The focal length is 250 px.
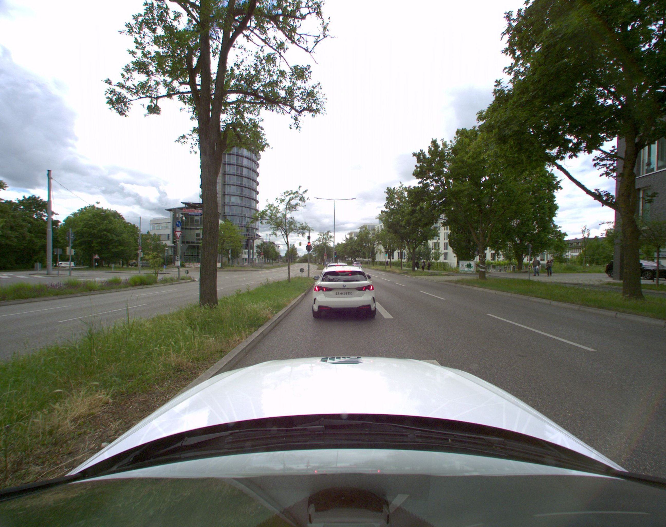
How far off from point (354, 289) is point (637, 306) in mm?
7701

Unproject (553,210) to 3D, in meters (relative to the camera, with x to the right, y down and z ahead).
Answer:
(24.30, -5.69, 28.04)

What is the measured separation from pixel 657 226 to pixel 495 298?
11042mm

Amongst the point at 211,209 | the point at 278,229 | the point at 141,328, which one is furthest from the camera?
the point at 278,229

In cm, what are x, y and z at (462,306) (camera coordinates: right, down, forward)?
(427, 150, 851)

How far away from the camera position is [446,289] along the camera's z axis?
13887mm

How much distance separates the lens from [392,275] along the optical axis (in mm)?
27622

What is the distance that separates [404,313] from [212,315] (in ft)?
17.2

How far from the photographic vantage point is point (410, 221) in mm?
19462

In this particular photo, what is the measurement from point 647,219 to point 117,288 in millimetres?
31893

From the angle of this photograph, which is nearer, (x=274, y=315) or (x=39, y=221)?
(x=274, y=315)

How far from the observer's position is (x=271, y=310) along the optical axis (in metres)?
7.23

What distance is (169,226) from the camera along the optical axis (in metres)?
64.9

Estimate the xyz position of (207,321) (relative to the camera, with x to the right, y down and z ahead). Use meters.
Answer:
(-2.74, 1.23, 5.25)

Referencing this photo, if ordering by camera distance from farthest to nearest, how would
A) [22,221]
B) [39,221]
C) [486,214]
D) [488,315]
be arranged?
[39,221]
[22,221]
[486,214]
[488,315]

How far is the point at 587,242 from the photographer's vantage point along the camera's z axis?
31.0 metres

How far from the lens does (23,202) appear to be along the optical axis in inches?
2221

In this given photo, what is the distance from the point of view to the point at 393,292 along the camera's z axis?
13.0 metres

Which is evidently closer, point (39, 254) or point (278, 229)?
point (278, 229)

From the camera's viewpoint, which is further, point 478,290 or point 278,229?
point 278,229

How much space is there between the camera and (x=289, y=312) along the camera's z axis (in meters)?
7.98

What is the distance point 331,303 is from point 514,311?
5777 mm

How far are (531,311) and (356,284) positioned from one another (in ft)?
18.3
